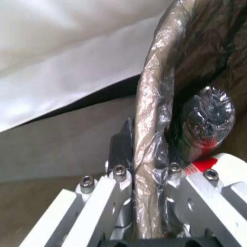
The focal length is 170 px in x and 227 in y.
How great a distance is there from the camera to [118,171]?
97 mm

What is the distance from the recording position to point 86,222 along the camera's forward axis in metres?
0.07

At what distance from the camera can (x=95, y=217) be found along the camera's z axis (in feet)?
0.23

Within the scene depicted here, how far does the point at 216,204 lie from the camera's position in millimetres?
70

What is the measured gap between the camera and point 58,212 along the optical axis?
7.7cm

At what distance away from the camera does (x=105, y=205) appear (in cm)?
7.7

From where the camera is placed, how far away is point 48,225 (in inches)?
2.82
